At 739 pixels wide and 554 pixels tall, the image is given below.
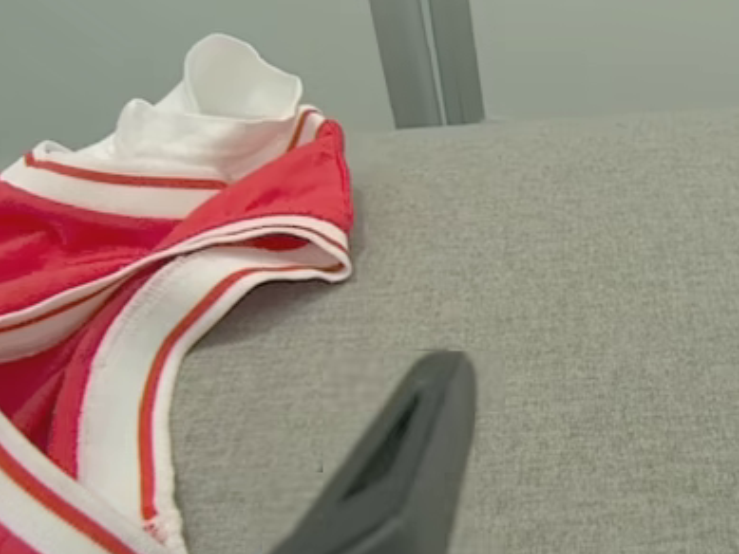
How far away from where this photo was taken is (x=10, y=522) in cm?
22.7

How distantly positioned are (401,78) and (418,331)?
0.496 m

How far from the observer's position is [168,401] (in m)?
0.294

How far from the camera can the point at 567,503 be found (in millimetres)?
232

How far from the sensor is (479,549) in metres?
0.227

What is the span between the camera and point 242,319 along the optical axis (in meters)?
0.325

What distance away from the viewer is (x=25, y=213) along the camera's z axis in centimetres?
37.4

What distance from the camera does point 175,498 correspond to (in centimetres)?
26.2

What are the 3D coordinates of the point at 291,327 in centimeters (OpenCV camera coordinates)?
(-2.4, 1.6, 31.9)

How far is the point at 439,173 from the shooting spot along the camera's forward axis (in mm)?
410

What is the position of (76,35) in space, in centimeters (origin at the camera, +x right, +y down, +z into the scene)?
(-21.5, -18.4, 79.4)

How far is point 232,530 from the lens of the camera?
24.8 cm

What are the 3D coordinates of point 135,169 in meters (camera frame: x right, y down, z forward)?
(-0.082, -0.039, 0.376)

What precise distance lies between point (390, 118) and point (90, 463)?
561 millimetres

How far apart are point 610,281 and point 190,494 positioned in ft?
0.476

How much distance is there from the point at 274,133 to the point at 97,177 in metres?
0.064
